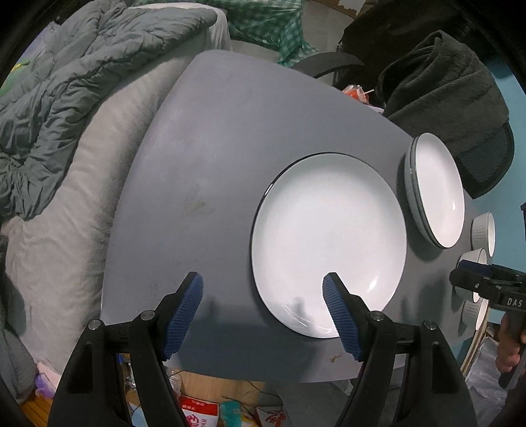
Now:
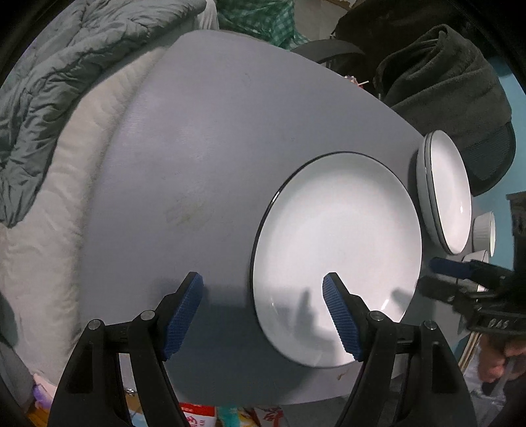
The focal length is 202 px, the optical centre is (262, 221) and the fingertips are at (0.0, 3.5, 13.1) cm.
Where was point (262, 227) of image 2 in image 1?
[257, 218]
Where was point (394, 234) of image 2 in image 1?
[379, 227]
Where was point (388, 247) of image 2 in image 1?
[373, 239]
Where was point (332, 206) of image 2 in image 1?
[319, 199]
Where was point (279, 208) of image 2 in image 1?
[271, 200]
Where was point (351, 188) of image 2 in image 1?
[337, 184]
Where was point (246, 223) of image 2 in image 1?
[243, 218]
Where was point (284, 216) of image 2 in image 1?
[275, 207]
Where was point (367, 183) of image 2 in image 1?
[351, 180]
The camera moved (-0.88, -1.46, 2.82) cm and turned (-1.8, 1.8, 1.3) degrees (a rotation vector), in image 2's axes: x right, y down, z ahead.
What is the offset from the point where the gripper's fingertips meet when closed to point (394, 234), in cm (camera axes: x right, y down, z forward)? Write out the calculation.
Same point in image 1: (379, 227)
Lens distortion: too large to triangulate
Depth by eye ≈ 16.4 cm
Right of the camera ≈ 12.8 cm
Down from the camera ≈ 1.2 cm
Offset = (right, down, depth) - fingertips = (12.8, 1.2, 16.4) - (0.0, 3.5, 13.1) = (12.8, -2.3, 3.3) cm
Between the fingers? no
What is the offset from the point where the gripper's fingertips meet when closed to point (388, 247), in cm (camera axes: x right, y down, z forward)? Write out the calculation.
Same point in image 1: (373, 239)
Lens distortion: too large to triangulate
Depth by eye ≈ 16.8 cm
Right of the camera ≈ 12.2 cm
Down from the camera ≈ 2.5 cm
Offset = (right, down, depth) - fingertips = (12.2, 2.5, 16.8) - (0.0, 3.5, 13.1) = (12.2, -1.0, 3.7) cm
Between the fingers? no
